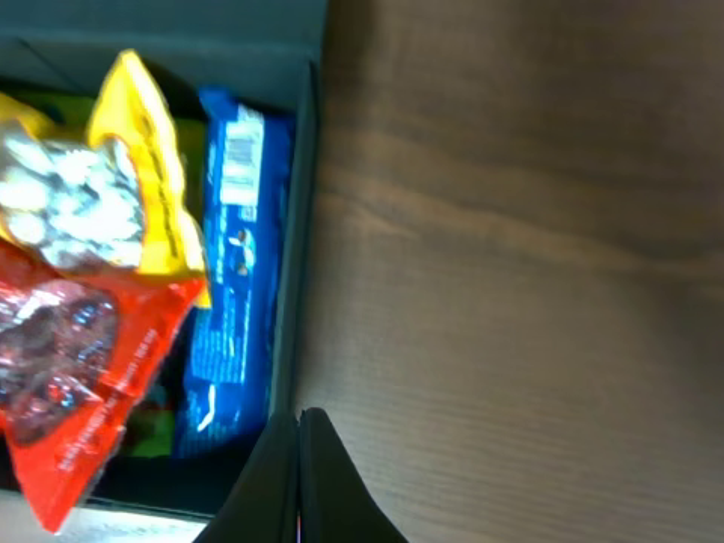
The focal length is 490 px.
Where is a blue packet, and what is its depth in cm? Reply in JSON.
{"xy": [227, 379], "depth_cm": 22.3}
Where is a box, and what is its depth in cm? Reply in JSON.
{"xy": [237, 44], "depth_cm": 18.8}
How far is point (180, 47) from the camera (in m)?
0.191
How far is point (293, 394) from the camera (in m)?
0.265
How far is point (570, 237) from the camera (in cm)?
25.6
